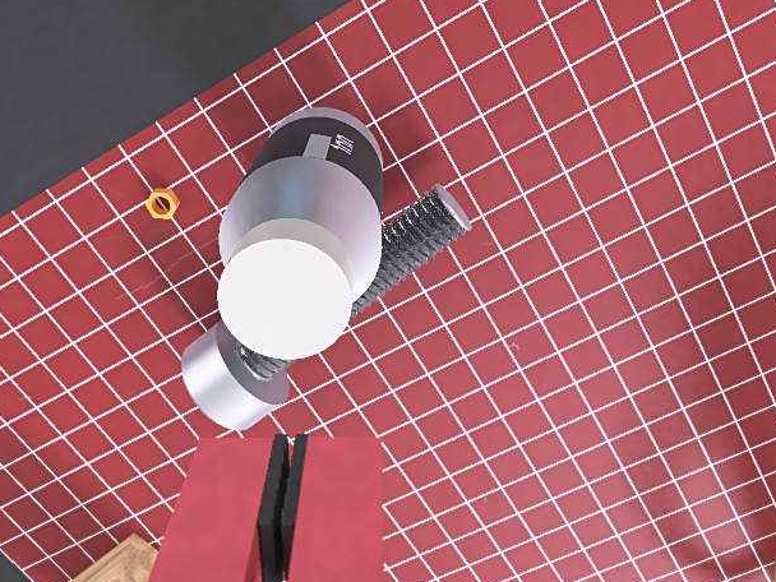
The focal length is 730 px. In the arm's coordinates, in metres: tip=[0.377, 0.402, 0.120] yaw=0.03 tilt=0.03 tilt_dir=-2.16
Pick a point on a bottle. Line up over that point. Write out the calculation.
Bottle: pixel (303, 235)
Where the gripper would land: (323, 305)
Error right in the image: about -0.004 m
Error up in the image: about 0.016 m
Image right, in the arm's axes = (cos(yaw), sin(yaw)) = (cos(0.03), sin(0.03)) = (1.000, 0.030)
Image up, in the arm's axes = (-sin(yaw), cos(yaw)) = (-0.030, 1.000)
Move = error right * image right + error up * image up = -0.004 * (1.000, 0.030) + 0.016 * (-0.030, 1.000) = (-0.004, 0.016) m
Target = tip + move = (0.377, 0.402) + (-0.004, 0.016) = (0.373, 0.418) m
Length of the move = sqrt((-0.004)^2 + 0.016^2) = 0.016 m
Lined up before moving (within 0.02 m)? 0.016 < 0.02, so yes
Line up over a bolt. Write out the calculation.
Bolt: pixel (254, 378)
Where the gripper would land: (323, 305)
Error right in the image: about -0.032 m
Error up in the image: about -0.068 m
Image right, in the arm's axes = (cos(yaw), sin(yaw)) = (cos(0.03), sin(0.03)) = (1.000, 0.030)
Image up, in the arm's axes = (-sin(yaw), cos(yaw)) = (-0.030, 1.000)
Move = error right * image right + error up * image up = -0.032 * (1.000, 0.030) + (-0.068) * (-0.030, 1.000) = (-0.030, -0.069) m
Target = tip + move = (0.377, 0.402) + (-0.030, -0.069) = (0.347, 0.333) m
Length of the move = sqrt((-0.030)^2 + (-0.069)^2) = 0.075 m
Lined up before moving (within 0.02 m)? 0.075 >= 0.02, so no
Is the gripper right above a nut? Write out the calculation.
Nut: pixel (155, 207)
Where the gripper would land: (323, 305)
Error right in the image: about -0.068 m
Error up in the image: about -0.013 m (as if seen from straight overhead; perspective puts the point's pixel above the landing spot)
Image right, in the arm's axes = (cos(yaw), sin(yaw)) = (cos(0.03), sin(0.03)) = (1.000, 0.030)
Image up, in the arm's axes = (-sin(yaw), cos(yaw)) = (-0.030, 1.000)
Move = error right * image right + error up * image up = -0.068 * (1.000, 0.030) + (-0.013) * (-0.030, 1.000) = (-0.068, -0.015) m
Target = tip + move = (0.377, 0.402) + (-0.068, -0.015) = (0.309, 0.387) m
Length of the move = sqrt((-0.068)^2 + (-0.015)^2) = 0.070 m
Lined up (within 0.02 m)? 0.070 >= 0.02, so no
